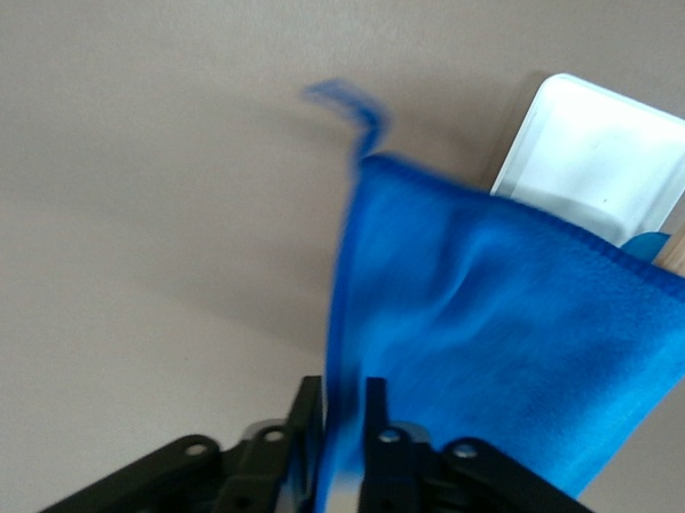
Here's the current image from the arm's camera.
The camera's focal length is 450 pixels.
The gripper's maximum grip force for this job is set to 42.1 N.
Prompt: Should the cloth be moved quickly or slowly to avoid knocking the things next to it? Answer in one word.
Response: Slowly

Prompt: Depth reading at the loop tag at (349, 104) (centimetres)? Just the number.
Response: 27.1

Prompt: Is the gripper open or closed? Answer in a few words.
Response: Slightly open, nearly closed

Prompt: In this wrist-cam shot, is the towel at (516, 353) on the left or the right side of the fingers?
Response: right

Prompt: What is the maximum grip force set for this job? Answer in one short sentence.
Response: The maximum grip force is 42.1 N.

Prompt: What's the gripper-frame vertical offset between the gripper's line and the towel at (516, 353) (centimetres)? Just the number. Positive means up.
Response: 1.0

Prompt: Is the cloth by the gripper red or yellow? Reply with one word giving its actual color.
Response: Blue

